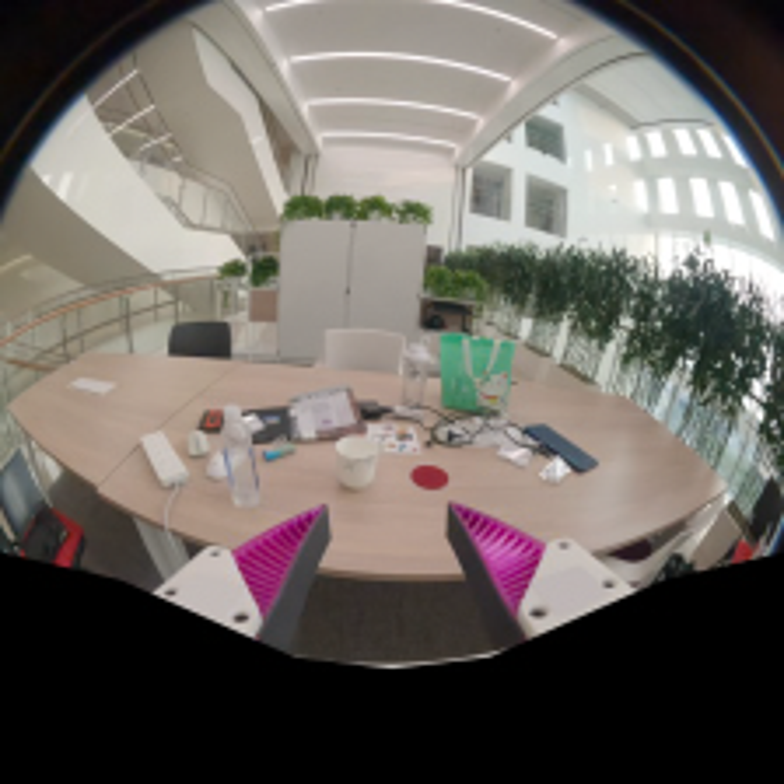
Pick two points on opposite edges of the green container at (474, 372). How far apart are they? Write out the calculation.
Real span ≈ 23.5 cm
Edges: (442, 372), (509, 372)
Apparent span = 509 - 442 = 67 px
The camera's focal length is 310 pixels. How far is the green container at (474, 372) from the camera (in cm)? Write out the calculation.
Depth = focal length · real span / apparent span = 310 · 23.5 / 67 = 108.7 cm
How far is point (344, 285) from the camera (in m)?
3.142
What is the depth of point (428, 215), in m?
3.027
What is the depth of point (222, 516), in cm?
49.1
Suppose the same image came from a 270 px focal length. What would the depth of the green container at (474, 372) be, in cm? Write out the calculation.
Depth = focal length · real span / apparent span = 270 · 23.5 / 67 = 94.7 cm
